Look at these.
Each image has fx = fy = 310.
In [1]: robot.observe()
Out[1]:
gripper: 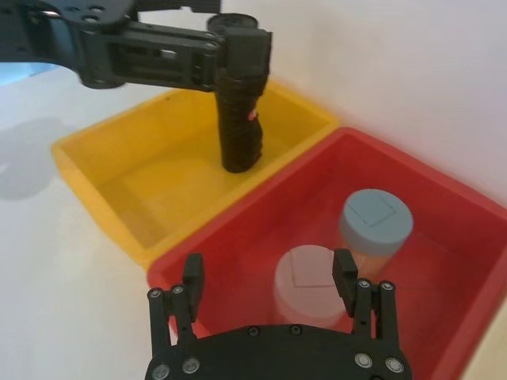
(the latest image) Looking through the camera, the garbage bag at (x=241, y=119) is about 35.4 cm away.
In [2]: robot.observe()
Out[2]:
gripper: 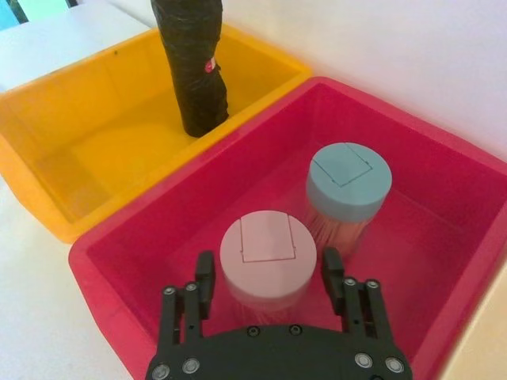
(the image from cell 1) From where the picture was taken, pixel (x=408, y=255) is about 34.5 cm away.
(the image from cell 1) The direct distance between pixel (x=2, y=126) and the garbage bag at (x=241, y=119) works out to 42.9 cm.
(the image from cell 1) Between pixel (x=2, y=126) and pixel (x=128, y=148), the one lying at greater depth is pixel (x=2, y=126).
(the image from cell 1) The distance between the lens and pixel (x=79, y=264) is 34.6 cm.
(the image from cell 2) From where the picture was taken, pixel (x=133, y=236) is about 24.0 cm away.
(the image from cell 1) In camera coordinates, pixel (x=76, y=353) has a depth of 28.9 cm.
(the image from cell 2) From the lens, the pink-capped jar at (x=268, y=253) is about 17.1 cm away.
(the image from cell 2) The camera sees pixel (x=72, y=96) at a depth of 35.2 cm.
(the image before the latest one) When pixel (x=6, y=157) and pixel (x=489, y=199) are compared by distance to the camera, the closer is pixel (x=489, y=199).
